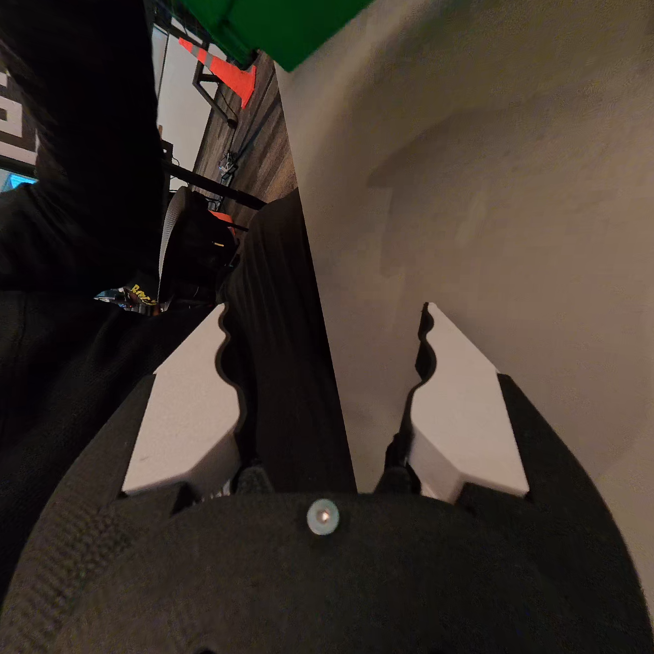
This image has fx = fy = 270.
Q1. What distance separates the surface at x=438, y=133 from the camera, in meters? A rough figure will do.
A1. 0.17 meters.

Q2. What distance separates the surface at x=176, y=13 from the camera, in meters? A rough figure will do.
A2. 1.51 meters.

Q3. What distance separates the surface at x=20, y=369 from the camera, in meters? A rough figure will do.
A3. 0.25 meters.

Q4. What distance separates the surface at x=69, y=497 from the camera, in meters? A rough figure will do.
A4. 0.06 meters.

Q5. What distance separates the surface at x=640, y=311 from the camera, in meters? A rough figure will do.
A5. 0.09 meters.

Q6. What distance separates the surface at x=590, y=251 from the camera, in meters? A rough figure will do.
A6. 0.11 meters.

